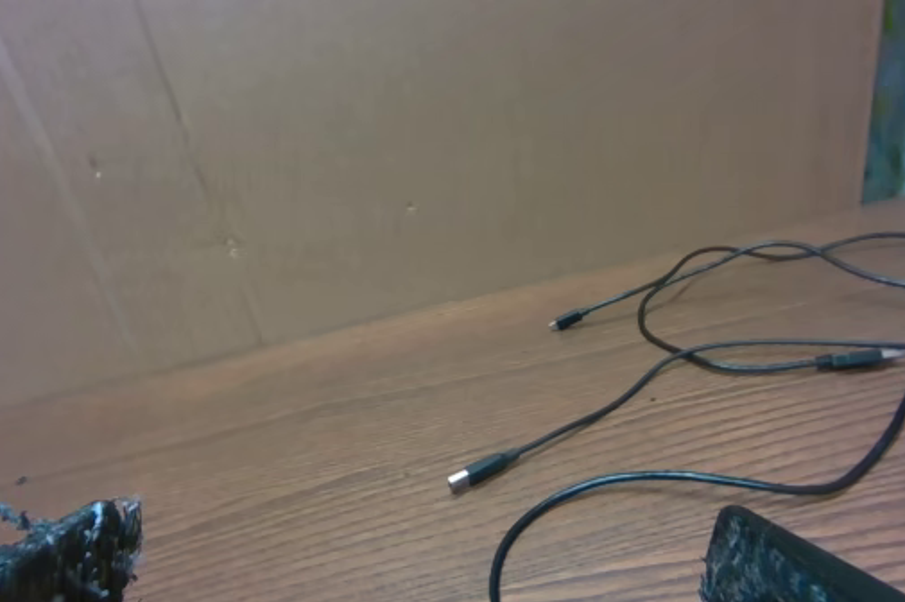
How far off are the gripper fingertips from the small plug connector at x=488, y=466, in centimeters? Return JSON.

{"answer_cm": 29.2}

